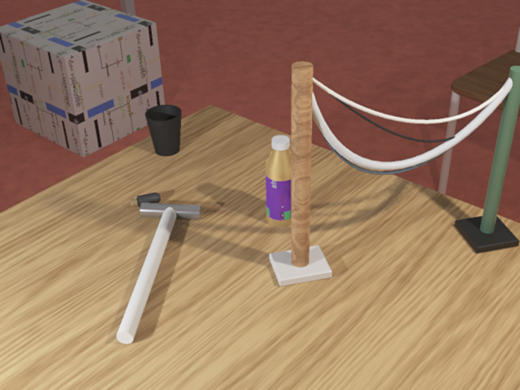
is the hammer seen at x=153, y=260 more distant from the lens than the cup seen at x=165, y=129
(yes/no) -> No
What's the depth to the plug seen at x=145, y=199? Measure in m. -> 1.31m
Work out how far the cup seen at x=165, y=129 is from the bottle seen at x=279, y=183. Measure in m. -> 0.34m
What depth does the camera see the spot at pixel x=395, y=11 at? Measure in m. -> 4.20m
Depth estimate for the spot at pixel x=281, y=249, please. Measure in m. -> 1.20m
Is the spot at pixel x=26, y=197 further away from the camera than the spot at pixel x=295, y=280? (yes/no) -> Yes
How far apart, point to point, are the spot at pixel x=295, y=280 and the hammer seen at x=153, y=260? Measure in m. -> 0.24m
